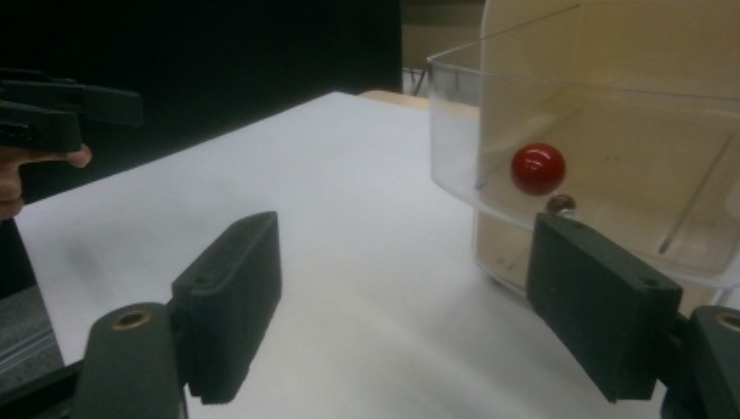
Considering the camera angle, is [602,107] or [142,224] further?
[142,224]

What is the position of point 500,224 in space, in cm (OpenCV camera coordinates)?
(7.9, 0.8, 22.8)

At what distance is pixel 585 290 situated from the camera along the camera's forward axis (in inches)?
3.00

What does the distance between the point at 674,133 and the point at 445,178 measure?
0.09m

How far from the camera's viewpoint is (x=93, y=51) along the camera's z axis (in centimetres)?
75.4

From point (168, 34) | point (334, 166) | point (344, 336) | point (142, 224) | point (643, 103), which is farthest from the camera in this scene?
point (168, 34)

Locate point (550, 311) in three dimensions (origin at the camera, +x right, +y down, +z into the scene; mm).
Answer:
(42, 23, 87)

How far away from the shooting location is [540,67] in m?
0.23

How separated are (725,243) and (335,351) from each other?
195 mm

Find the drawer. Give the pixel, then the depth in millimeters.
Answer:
(602, 175), 117 millimeters

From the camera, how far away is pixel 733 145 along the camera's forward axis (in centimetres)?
9.7

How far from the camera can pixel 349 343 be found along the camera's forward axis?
0.24m

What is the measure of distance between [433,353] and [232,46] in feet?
3.09

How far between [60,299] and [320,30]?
1.04 m

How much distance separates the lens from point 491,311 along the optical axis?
0.25 m

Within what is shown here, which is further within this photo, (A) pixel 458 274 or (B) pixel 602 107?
(A) pixel 458 274

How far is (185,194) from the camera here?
0.43m

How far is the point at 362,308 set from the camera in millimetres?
266
